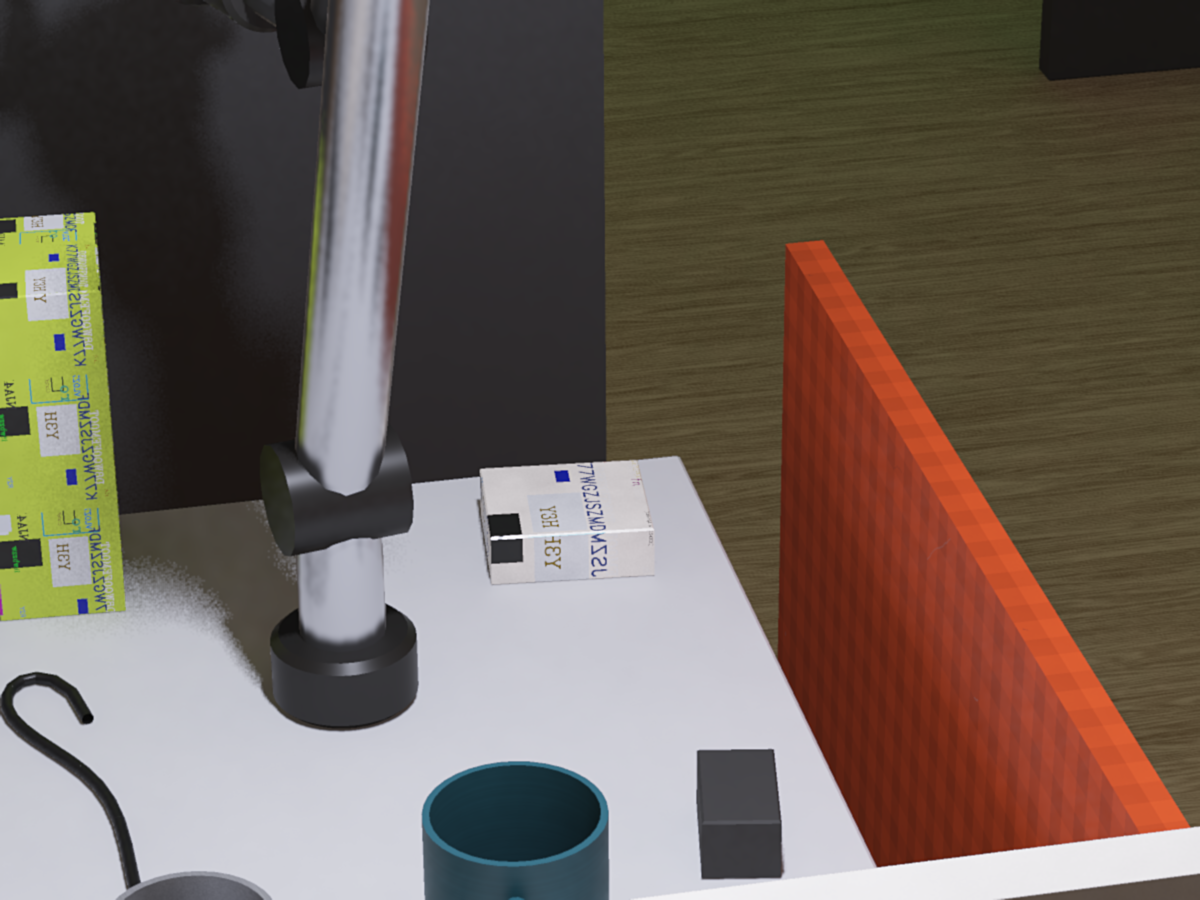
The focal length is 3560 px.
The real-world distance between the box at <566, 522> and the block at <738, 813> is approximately 0.3 m.
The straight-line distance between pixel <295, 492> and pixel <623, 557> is 0.2 m.
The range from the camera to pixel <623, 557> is 1.8 m.
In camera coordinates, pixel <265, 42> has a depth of 2.0 m.
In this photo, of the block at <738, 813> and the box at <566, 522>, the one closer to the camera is the block.
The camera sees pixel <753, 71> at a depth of 4.3 m.
